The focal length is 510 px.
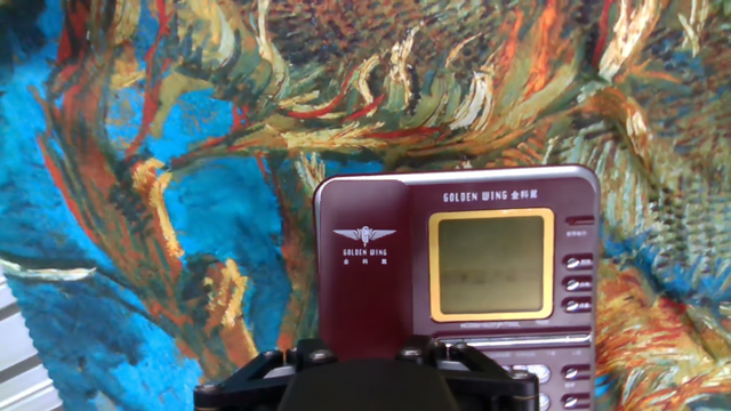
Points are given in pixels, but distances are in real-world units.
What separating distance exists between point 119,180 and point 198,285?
0.307 feet

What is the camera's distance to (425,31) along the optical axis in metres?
0.37

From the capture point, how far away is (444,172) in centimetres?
30.3

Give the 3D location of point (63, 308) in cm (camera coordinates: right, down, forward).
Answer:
(-21.6, 6.8, 36.4)

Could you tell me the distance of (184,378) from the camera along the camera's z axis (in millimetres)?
361

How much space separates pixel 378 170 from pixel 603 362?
0.673 ft

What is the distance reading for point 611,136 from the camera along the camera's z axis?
0.37 meters

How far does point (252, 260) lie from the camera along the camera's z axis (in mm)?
365

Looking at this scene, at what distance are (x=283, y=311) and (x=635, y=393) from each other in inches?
9.85

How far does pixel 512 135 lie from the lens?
369mm

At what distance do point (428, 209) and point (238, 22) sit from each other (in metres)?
0.20

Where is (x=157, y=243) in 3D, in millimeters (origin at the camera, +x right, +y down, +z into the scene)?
(-151, 22, 366)

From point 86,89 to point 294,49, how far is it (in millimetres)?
152

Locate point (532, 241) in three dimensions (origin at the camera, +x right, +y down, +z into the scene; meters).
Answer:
(0.096, 0.017, 0.305)

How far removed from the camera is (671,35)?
0.37 metres

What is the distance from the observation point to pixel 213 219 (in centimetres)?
36.7

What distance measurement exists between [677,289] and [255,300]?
0.30 meters

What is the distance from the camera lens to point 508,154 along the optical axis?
1.209ft
